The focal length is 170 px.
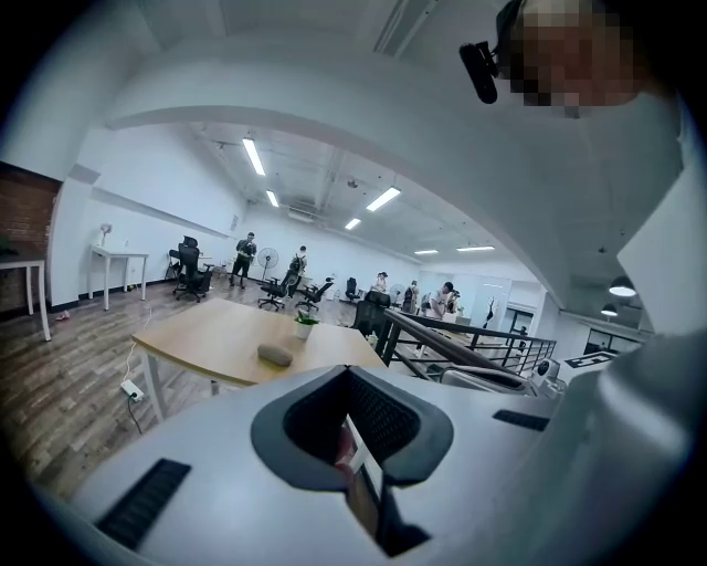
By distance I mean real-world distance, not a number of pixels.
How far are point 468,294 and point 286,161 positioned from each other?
640.7 cm

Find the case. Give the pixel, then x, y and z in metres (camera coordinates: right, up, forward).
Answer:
(275, 354), at (-0.321, -0.300, 0.635)

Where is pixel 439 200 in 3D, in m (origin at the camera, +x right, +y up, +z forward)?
(2.195, 2.078, 3.670)

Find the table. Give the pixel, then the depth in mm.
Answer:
(221, 337), 650 mm

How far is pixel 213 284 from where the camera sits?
3749 millimetres

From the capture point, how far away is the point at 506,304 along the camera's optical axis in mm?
3689

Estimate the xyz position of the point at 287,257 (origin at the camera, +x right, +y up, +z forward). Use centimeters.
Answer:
(-229.5, 93.2, 571.2)

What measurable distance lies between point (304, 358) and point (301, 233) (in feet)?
18.463

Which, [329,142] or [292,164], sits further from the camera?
[292,164]

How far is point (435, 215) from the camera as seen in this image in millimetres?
4428

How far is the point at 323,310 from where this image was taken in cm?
481.6

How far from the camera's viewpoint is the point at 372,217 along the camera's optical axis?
231.80 inches

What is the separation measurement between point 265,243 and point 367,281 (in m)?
3.968

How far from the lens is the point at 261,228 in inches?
216.43

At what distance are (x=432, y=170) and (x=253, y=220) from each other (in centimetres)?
623.9

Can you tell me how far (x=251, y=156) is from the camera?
7.386ft

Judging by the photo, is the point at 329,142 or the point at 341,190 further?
the point at 341,190

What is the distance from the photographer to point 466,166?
1029mm

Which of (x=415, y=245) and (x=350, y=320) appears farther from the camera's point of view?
(x=415, y=245)
